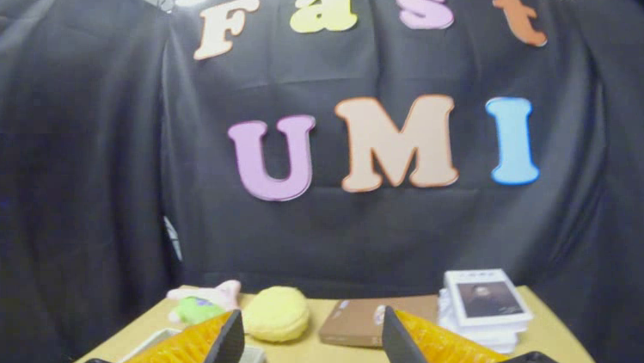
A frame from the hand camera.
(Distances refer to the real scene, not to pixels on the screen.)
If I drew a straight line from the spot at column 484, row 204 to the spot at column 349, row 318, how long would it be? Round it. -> Close to 0.57 m.
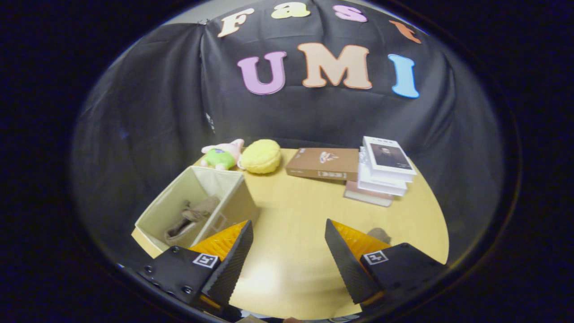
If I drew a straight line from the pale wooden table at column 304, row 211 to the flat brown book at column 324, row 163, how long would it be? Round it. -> Close to 0.20 m.
